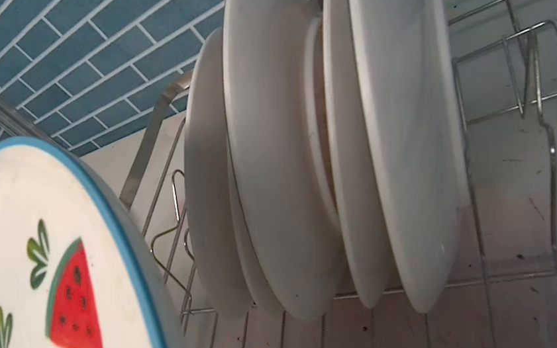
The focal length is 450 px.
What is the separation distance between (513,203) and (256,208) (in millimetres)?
190

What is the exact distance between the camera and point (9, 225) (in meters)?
0.153

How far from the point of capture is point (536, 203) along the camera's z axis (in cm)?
30.9

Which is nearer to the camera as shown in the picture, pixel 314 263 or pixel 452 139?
pixel 452 139

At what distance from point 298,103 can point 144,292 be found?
0.145 metres

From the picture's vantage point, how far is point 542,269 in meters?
0.283

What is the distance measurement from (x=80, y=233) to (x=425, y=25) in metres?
0.149

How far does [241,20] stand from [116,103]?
570 mm

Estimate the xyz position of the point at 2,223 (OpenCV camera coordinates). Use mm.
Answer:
(-108, 18, 156)

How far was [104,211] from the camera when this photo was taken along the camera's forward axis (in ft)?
0.346

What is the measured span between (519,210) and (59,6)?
567mm

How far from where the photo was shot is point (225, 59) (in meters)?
0.190

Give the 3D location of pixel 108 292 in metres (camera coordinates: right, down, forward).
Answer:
(-0.046, 0.031, 0.113)

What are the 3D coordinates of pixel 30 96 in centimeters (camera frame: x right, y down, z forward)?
(-44.4, -13.0, 73.1)

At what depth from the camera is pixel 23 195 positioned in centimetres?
14.8

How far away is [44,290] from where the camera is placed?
137 mm

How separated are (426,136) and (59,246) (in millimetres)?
139

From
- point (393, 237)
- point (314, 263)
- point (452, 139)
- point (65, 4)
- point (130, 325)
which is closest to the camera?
point (130, 325)

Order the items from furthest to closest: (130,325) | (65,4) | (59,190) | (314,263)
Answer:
(65,4) > (314,263) > (59,190) > (130,325)

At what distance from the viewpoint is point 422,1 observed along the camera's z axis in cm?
19.7

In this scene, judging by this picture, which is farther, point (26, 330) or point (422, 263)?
point (422, 263)

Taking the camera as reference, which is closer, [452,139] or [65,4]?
[452,139]

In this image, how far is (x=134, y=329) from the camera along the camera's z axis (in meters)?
0.103
